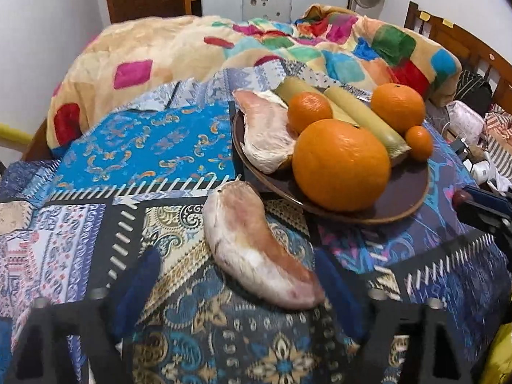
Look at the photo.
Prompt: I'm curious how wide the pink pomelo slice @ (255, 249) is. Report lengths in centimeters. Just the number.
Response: 3.5

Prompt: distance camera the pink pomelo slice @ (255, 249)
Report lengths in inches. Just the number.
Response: 4.7

